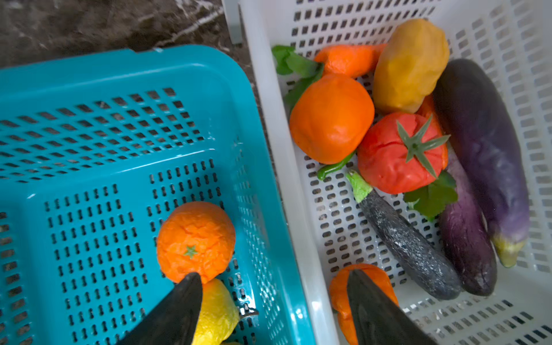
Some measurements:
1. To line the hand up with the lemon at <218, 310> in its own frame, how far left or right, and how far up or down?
The gripper should go 4.9 cm left and 9.1 cm down.
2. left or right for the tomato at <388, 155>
I'd say right.
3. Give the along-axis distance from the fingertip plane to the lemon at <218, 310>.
Around 3.8 cm to go.
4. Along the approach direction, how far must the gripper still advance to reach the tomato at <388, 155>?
About 10.4 cm, forward only.
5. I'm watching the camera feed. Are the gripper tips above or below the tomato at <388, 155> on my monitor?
In the photo, the gripper tips are below the tomato at <388, 155>.
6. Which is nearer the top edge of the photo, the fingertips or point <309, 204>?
Point <309, 204> is nearer the top of the photo than the fingertips.
